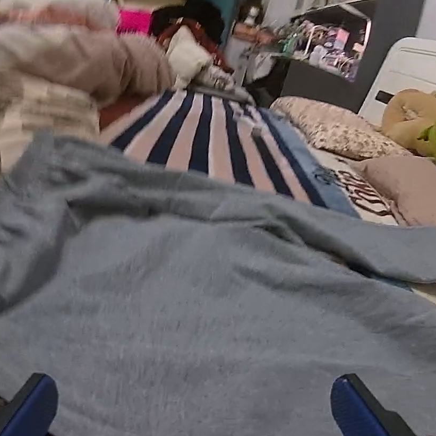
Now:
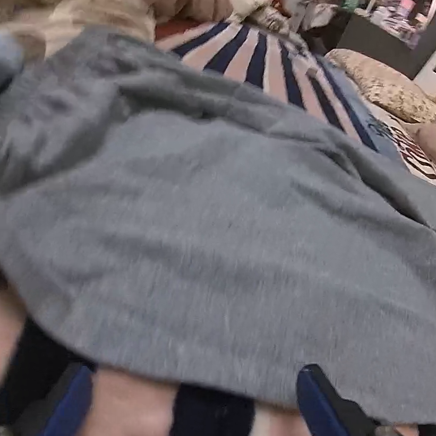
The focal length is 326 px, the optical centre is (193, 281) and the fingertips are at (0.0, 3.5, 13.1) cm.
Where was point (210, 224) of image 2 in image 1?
[161, 327]
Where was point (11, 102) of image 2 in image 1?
out of view
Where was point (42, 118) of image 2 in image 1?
[4, 245]
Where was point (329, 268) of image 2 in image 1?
[272, 345]
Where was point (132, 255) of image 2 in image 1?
[96, 368]
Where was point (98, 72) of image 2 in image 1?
[49, 184]
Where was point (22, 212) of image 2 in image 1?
out of view
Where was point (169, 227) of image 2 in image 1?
[125, 337]
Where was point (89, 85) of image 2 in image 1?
[42, 204]
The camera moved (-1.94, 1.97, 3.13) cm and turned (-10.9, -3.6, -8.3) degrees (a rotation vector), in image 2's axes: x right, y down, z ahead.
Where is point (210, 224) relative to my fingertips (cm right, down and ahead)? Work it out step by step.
Match in image 1: (161, 327)
Lens distortion: small
Corrected for the turn = (161, 327) rotated by (10.9, 3.6, 8.3) degrees = (180, 261)
Disparity in y = 261 - 224 = 37 px
Pixels from centre = 261 - 281 = -20 px
Depth = (focal length · move down - pixels from centre · move ahead) / disparity = (326 · 1.97 - (-20) · 3.13) / 37 = (642.22 - (-62.6)) / 37 = 704.82 / 37 = 19.0 cm
Right of the camera = (x - centre x) · depth / focal length = (210 - 193) · 19.0 / 326 = 1.0 cm
Down from the camera = (y - centre y) · depth / focal length = (224 - 281) · 19.0 / 326 = -3.3 cm
Offset = (right, down, depth) - fingertips = (1.0, -3.3, 19.0) - (0.0, 3.5, 13.1) = (1.0, -6.8, 5.9) cm
If I closed now, would that point be between the fingertips? no
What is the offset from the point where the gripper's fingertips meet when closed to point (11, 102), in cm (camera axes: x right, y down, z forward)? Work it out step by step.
Match in image 1: out of view, so can't triangulate
Depth by eye ≈ 15.6 cm
Right of the camera ≈ -11.3 cm
Down from the camera ≈ -11.0 cm
Offset = (right, down, depth) - fingertips = (-11.3, -11.0, 15.6) - (0.0, 3.5, 13.1) = (-11.3, -14.5, 2.5) cm
If I closed now, would that point be between the fingertips? no
